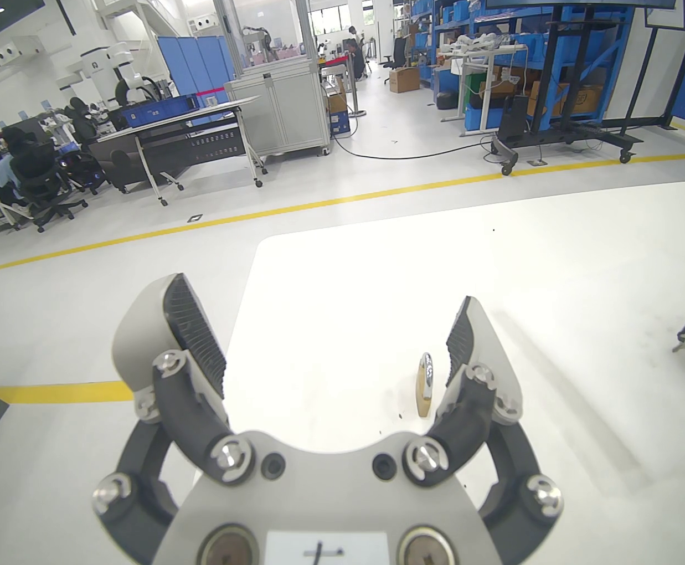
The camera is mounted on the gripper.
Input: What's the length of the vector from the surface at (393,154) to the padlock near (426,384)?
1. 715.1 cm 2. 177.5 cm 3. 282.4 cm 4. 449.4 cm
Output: 3
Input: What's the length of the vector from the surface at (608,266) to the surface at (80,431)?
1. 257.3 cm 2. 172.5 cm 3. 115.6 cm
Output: 2
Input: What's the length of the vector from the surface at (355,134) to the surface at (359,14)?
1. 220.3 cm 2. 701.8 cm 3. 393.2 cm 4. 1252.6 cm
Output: 3
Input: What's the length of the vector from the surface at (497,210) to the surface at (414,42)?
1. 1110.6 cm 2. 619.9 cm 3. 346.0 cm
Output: 2
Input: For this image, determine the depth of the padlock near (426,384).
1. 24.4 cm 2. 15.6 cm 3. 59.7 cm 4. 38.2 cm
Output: 1
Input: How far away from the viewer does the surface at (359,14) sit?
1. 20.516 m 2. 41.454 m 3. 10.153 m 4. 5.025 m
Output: 4
